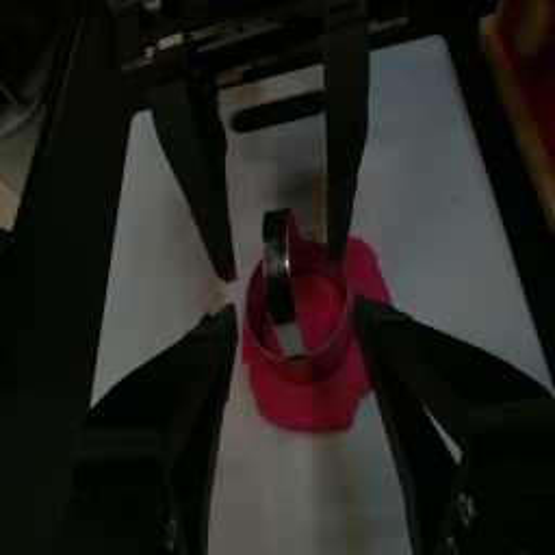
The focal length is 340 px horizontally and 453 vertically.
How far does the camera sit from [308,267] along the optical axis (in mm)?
219

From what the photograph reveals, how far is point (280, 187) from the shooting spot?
25.8 centimetres

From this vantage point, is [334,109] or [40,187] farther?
[40,187]

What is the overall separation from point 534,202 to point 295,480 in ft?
0.64

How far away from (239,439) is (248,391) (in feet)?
0.07

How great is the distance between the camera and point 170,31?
0.16 meters

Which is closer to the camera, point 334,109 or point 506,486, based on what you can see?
point 506,486

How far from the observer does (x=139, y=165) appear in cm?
30.0

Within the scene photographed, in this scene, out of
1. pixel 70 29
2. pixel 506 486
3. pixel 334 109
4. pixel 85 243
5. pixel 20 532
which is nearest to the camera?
pixel 506 486

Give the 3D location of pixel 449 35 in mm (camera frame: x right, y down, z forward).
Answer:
(144, -150, 277)

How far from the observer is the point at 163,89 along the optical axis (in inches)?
6.08

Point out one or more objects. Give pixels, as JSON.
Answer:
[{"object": "cutter", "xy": [293, 302]}]

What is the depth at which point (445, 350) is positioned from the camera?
9.2 centimetres

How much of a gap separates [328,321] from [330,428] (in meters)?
0.05

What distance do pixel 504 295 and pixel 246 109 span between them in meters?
0.22

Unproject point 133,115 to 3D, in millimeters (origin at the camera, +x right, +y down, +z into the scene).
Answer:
(-138, -118, 327)

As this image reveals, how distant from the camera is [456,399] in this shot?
0.07 metres

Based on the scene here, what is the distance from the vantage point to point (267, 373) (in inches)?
8.09
